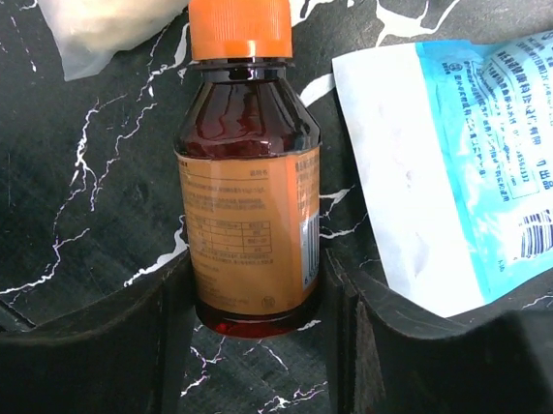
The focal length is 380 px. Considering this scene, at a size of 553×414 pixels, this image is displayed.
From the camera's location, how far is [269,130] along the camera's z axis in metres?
0.102

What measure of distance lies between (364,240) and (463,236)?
0.043 m

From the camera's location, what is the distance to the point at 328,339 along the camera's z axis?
11.7cm

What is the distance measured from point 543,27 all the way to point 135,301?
5.76 inches

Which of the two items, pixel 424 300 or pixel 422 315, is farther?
pixel 424 300

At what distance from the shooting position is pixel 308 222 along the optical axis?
11.6 cm

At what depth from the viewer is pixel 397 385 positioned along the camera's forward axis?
57 mm

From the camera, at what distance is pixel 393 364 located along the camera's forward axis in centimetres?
5.7

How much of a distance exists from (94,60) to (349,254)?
115mm

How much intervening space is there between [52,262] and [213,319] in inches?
3.74

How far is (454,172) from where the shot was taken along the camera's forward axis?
11.1 cm

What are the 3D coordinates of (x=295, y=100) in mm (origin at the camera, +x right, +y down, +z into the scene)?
(6, -31, 111)

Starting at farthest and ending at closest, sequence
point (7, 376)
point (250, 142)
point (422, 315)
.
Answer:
point (250, 142)
point (422, 315)
point (7, 376)

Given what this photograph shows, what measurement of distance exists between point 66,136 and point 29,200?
0.035m

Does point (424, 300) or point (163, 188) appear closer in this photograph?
point (424, 300)

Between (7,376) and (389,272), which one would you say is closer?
(7,376)

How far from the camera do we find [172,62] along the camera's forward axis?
136 millimetres

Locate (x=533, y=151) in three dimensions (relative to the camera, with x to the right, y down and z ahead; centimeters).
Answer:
(7.2, -1.6, 10.5)

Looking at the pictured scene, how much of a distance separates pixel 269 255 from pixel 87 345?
0.061 m

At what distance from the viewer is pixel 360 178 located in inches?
5.06

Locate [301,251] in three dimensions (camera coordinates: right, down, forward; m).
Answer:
(0.008, 0.013, 0.115)

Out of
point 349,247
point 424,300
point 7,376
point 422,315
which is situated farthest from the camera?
point 349,247

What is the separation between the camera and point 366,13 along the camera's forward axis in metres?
0.124
